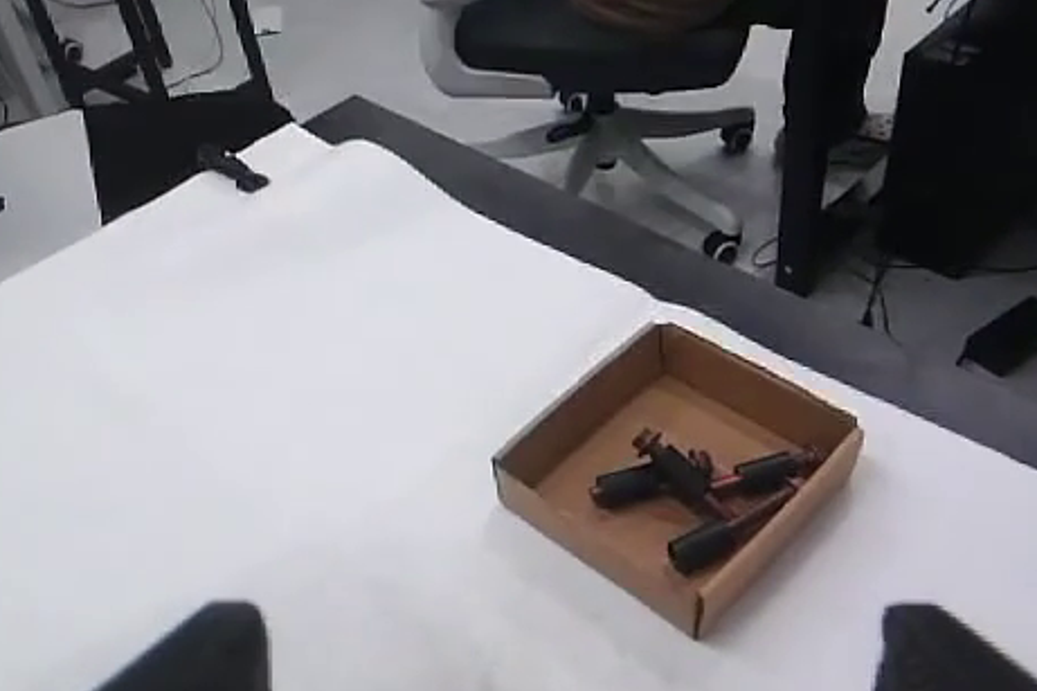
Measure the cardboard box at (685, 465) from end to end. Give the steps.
Physical size ≈ 15.7 cm
Edge pixels: (573, 387), (791, 539)
Apparent size = √((791 − 573)² + (539 − 387)²) = 266 px
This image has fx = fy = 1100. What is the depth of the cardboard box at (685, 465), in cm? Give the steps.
Depth = focal length × physical size / apparent size = 1100 × 15.7 / 266 = 64.9 cm
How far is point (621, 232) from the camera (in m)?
0.836
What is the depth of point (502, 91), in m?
1.748
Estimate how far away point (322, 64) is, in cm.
252.5
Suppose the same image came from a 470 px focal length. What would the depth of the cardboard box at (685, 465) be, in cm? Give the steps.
Depth = focal length × physical size / apparent size = 470 × 15.7 / 266 = 27.7 cm
